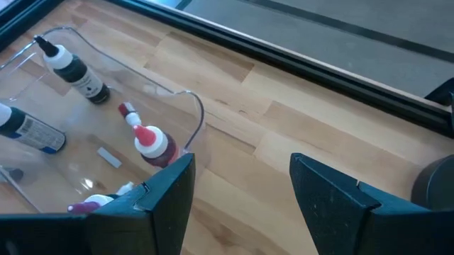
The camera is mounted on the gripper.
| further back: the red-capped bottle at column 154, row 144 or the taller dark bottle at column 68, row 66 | taller dark bottle |
